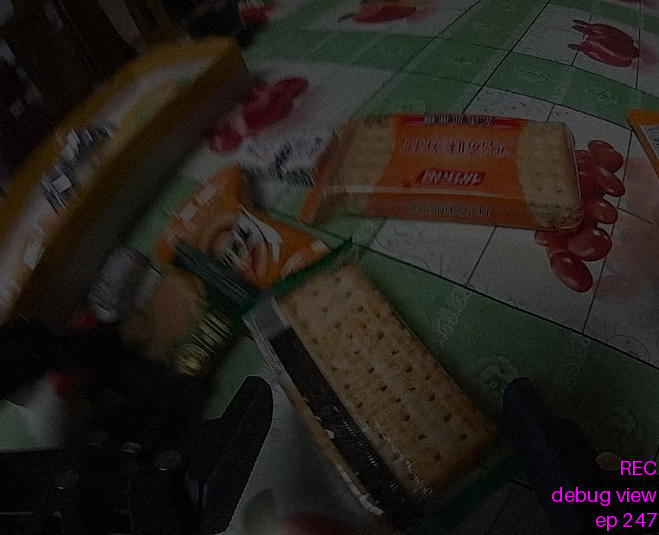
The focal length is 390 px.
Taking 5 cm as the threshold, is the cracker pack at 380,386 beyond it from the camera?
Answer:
Yes
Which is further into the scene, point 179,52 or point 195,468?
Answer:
point 179,52
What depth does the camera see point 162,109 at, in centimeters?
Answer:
21.7
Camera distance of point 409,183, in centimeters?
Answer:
15.2
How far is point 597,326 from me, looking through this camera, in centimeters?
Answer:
11.9
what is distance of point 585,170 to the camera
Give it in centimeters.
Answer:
15.6
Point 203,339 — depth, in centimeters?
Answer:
15.1
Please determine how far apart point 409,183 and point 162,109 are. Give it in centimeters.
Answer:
16.9
